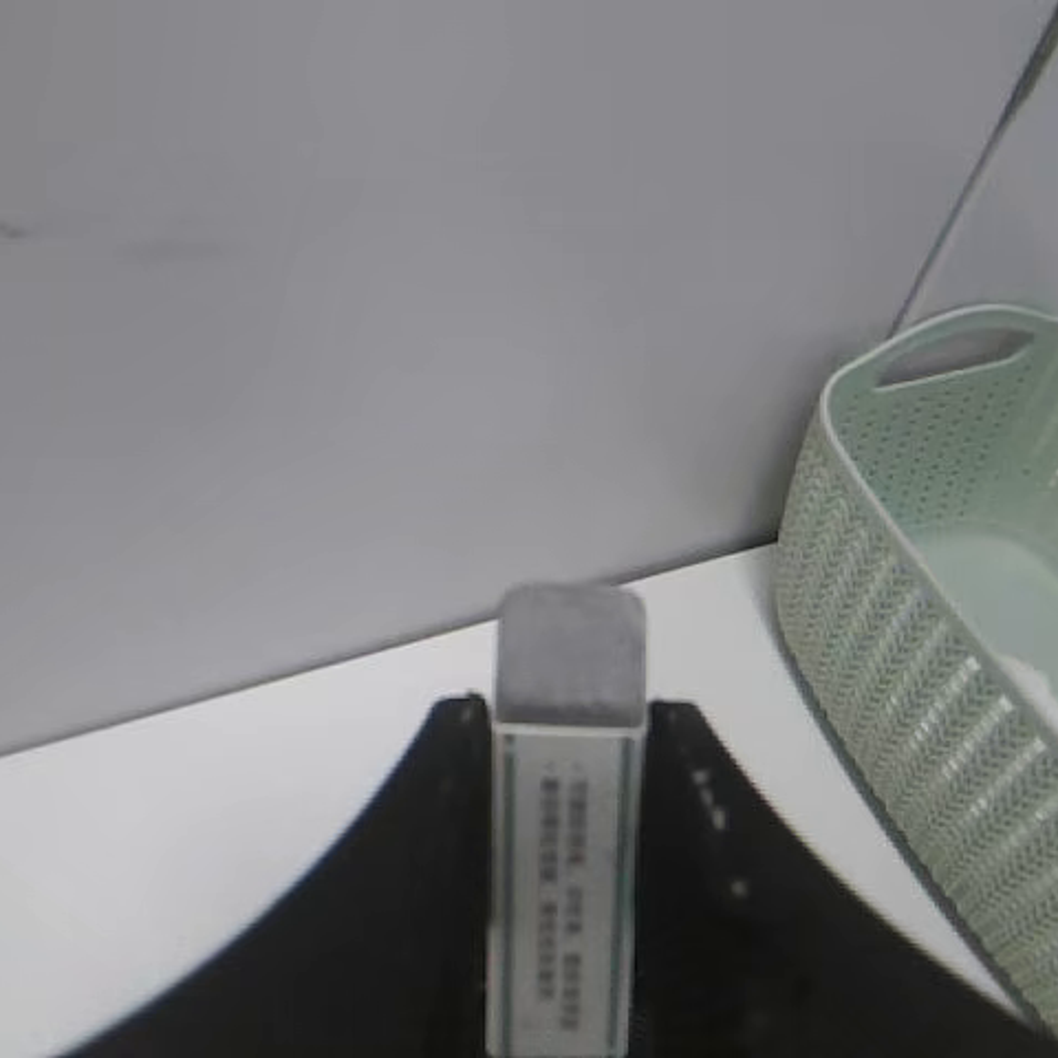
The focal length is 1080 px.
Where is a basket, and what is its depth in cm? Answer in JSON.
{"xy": [1012, 549], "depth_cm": 40.5}
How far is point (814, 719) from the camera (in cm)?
34.7
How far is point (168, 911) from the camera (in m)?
0.27
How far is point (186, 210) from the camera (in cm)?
19.9
